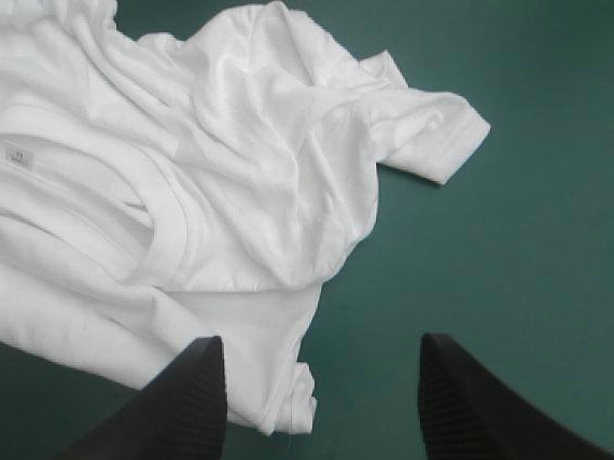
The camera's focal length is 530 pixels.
In gripper coordinates, the offset from the fingertips to the short sleeve at pixel x=431, y=134 is 7.3 cm right, 1.4 cm up and 23.0 cm forward.
